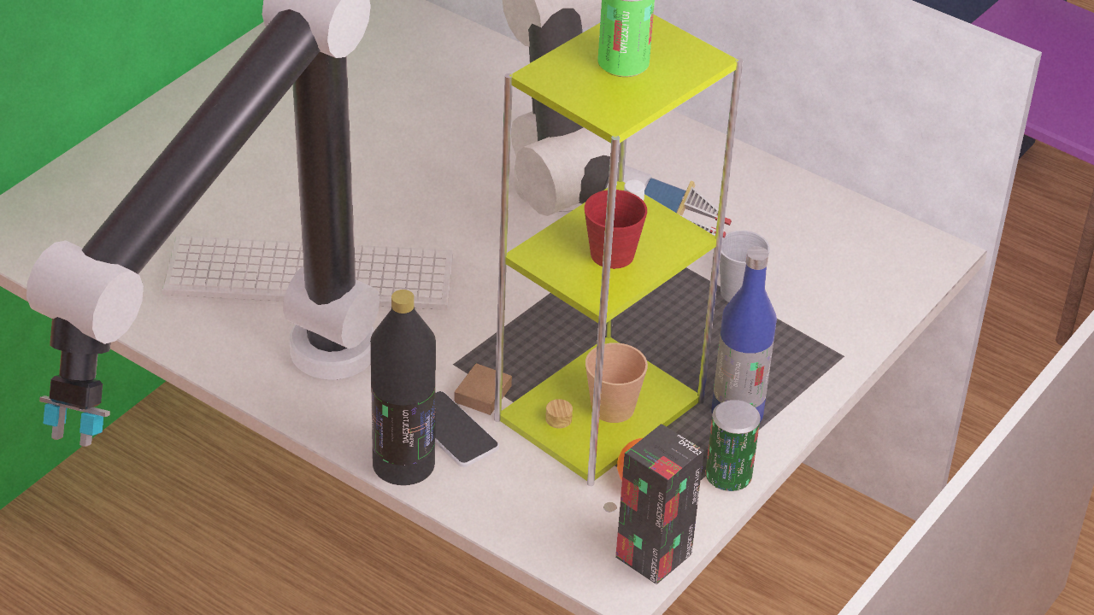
Looking through the camera, point (648, 159) is about 3.74 meters away.
The bottle at (402, 394) is at a depth of 3.04 meters.
Taking depth into account, the bottle at (402, 394) and the can at (732, 445) are 0.46 meters apart.
In camera coordinates, the can at (732, 445) has a depth of 3.10 meters.
Of point (657, 150) and point (439, 407), the shallower in depth is point (439, 407).
